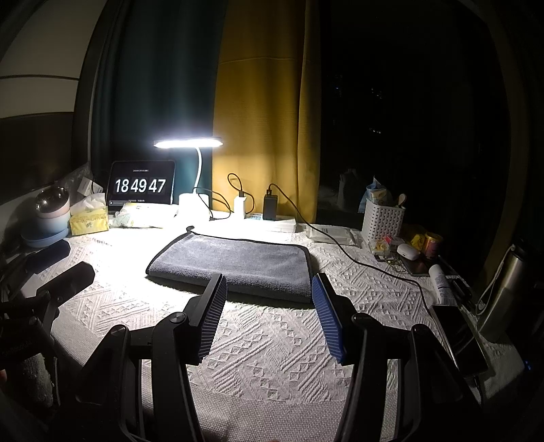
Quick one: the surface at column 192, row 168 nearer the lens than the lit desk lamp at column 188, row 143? No
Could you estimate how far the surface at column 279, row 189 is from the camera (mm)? 608 mm
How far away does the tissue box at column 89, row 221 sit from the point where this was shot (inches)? 15.9 in
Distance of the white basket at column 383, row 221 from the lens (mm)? 499 mm
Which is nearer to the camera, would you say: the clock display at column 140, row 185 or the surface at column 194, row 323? The surface at column 194, row 323
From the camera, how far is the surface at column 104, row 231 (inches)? 17.5 in
